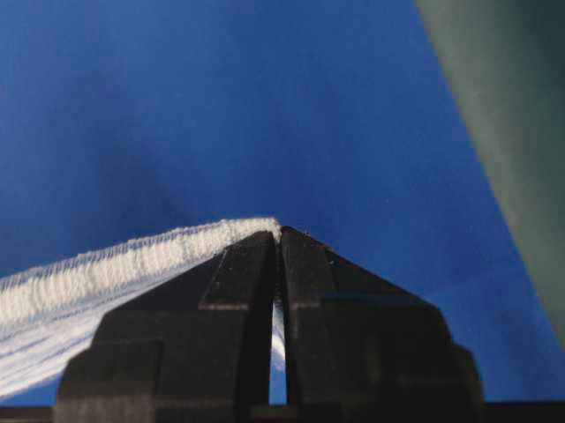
At what distance from the camera does the point at column 412, row 113 appear?
[a] 46.8 inches [b] 31.4 inches [c] 14.1 inches [d] 21.0 inches

[c]

What's the distance between the point at column 519, row 395 and the point at column 412, row 113?
[a] 6.9 inches [b] 4.5 inches

[a]

How far is the point at column 139, row 233 from the point at column 479, row 233?
[a] 7.8 inches [b] 2.4 inches [c] 4.4 inches [d] 1.4 inches

[a]

Give the depth of the point at column 482, row 144 relative to the camera.
[a] 4.4 inches [b] 7.8 inches [c] 13.9 inches

[c]

please estimate depth for the point at column 519, row 395
[a] 7.4 inches [b] 12.5 inches

[b]

